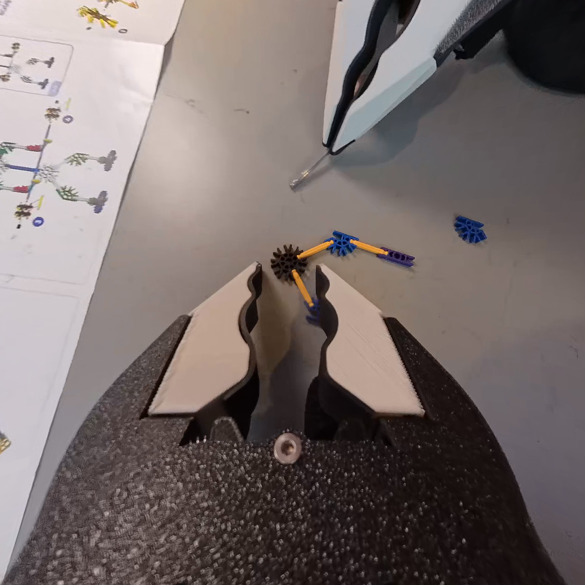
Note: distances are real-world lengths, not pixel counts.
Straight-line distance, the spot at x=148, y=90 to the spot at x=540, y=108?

300 mm

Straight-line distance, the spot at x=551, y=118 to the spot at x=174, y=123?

287 mm

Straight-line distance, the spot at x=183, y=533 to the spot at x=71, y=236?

182 mm

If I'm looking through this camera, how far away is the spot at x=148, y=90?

179 mm

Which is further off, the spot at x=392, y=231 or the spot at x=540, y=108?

the spot at x=540, y=108

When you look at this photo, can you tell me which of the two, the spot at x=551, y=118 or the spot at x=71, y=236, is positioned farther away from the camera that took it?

the spot at x=551, y=118

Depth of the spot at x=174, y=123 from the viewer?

175 mm

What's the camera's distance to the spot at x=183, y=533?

41 mm

